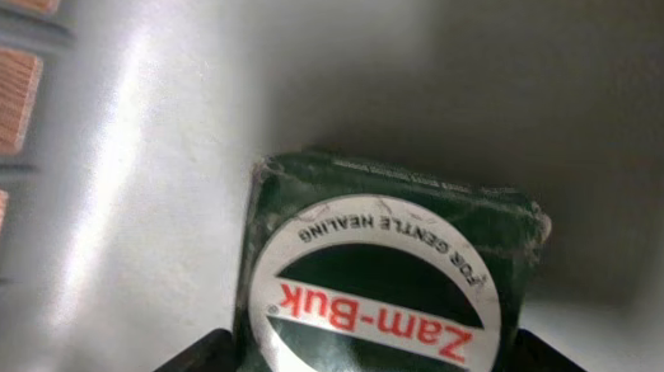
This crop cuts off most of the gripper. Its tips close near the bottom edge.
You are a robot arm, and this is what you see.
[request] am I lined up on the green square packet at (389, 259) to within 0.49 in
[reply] No.
